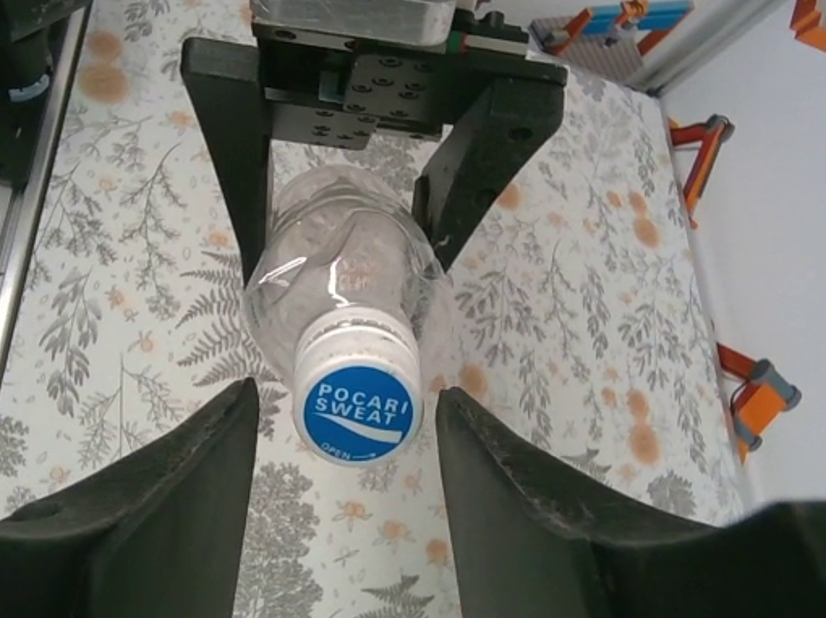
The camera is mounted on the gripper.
Can I get the width of the cap? 2.8cm
I'm about to grab the blue label. How wide is it? 2.4cm
how far is the blue label at <358, 413> from the cap at <355, 369> in real life 1.0cm
